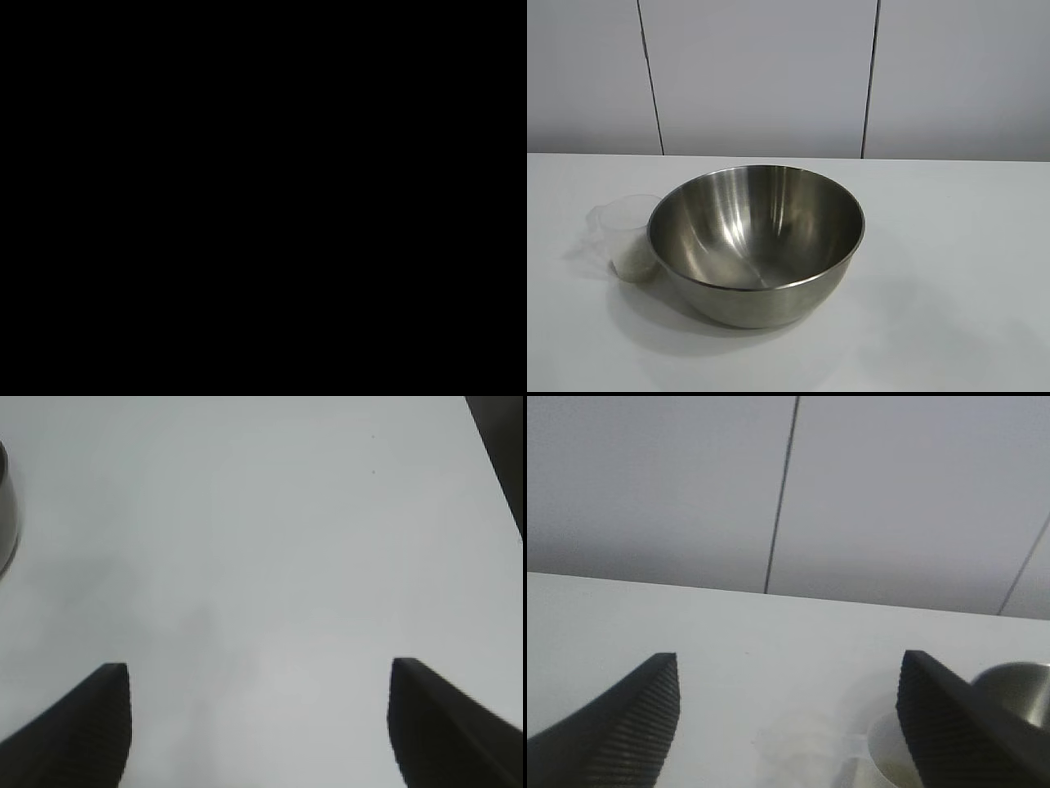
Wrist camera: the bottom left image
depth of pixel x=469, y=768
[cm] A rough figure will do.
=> 8
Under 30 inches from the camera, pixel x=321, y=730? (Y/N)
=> Y
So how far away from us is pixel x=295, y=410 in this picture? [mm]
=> 568
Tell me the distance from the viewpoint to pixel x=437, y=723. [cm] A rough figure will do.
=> 10
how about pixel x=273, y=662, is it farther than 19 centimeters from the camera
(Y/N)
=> Y
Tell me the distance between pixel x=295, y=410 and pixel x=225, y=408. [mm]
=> 81
